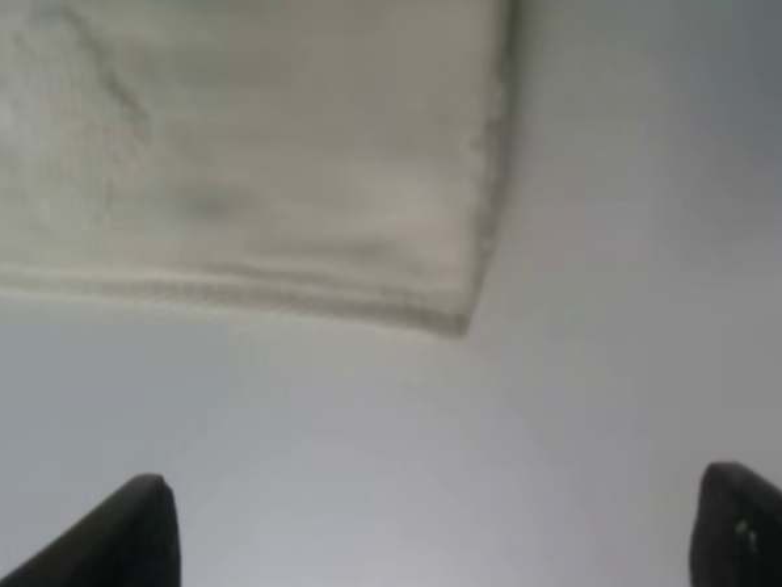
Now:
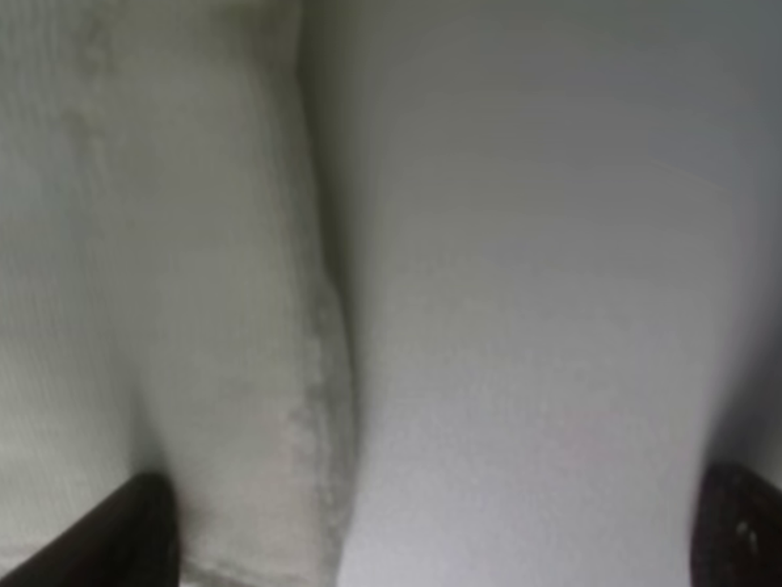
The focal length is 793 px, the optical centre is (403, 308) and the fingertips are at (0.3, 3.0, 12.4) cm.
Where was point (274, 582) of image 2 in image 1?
[436, 300]
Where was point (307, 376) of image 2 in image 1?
[489, 112]
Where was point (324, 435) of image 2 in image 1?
[493, 162]
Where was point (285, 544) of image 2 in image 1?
[451, 262]
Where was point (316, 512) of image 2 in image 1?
[476, 234]
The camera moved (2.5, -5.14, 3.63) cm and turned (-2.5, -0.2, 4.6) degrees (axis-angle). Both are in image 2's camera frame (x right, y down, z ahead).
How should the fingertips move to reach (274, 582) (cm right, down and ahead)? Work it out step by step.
Same point in image 1: (436, 300)
Lens distortion: small
Without the rotation = (436, 300) rotated by (2.5, 0.2, -4.6) degrees = (437, 263)
Parallax in y = 263 - 582 = -319 px
Pixels from centre = 263 - 308 = -45 px
Depth = (focal length · move down - pixels from centre · move ahead) / parallax = (793 · (-5.14) - (-45) · 3.63) / (-319) = (-4076.02 - (-163.35)) / (-319) = -3912.67 / (-319) = 12.3 cm
Right of the camera = (x - centre x) · depth / focal length = (274 - 403) · 12.3 / 793 = -2.0 cm
Down from the camera = (y - centre y) · depth / focal length = (582 - 308) · 12.3 / 793 = 4.2 cm
Offset = (right, down, depth) - fingertips = (-2.0, 4.2, 12.3) - (0.3, 3.0, 12.4) = (-2.3, 1.2, -0.1) cm
Would the fingertips close on that exact spot? maybe
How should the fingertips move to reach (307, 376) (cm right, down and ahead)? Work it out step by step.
Same point in image 1: (489, 112)
Lens distortion: small
Without the rotation = (489, 112) rotated by (2.5, 0.2, -4.6) degrees = (475, 68)
Parallax in y = 68 - 376 = -308 px
Pixels from centre = 68 - 308 = -240 px
Depth = (focal length · move down - pixels from centre · move ahead) / parallax = (793 · (-5.14) - (-240) · 3.63) / (-308) = (-4076.02 - (-871.2)) / (-308) = -3204.82 / (-308) = 10.4 cm
Right of the camera = (x - centre x) · depth / focal length = (307 - 403) · 10.4 / 793 = -1.3 cm
Down from the camera = (y - centre y) · depth / focal length = (376 - 308) · 10.4 / 793 = 0.9 cm
Offset = (right, down, depth) - fingertips = (-1.3, 0.9, 10.4) - (0.3, 3.0, 12.4) = (-1.6, -2.1, -2.0) cm
Would the fingertips close on that exact spot? no
